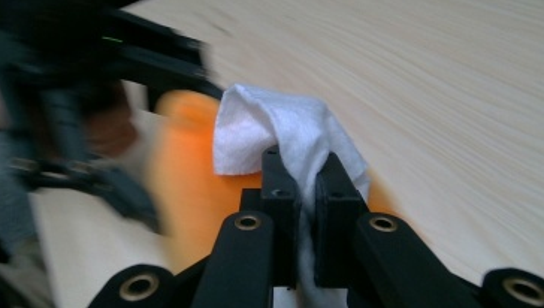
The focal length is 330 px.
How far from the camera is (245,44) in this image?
0.392m

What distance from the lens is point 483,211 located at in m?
0.226

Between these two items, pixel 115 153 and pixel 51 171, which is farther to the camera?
pixel 115 153

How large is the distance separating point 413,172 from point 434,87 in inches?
4.22

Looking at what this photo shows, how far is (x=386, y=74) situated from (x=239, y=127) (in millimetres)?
259

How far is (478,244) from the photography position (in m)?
0.212

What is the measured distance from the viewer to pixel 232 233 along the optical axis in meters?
0.065

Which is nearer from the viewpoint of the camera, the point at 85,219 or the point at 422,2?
the point at 85,219

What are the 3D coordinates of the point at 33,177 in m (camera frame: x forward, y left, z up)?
(0.135, 0.101, -0.010)

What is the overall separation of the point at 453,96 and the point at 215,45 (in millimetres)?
268

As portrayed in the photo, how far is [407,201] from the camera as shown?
237mm

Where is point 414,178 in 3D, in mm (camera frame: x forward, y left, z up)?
(248, -108, -19)

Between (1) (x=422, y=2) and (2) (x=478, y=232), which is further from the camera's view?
(1) (x=422, y=2)

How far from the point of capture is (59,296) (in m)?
0.217

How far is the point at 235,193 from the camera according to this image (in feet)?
0.398

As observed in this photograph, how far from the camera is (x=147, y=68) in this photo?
0.174 m

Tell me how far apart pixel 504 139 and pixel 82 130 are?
0.971 ft

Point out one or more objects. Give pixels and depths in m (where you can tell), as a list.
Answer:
- plush toy (189, 184)
- wipe (277, 126): 0.095 m
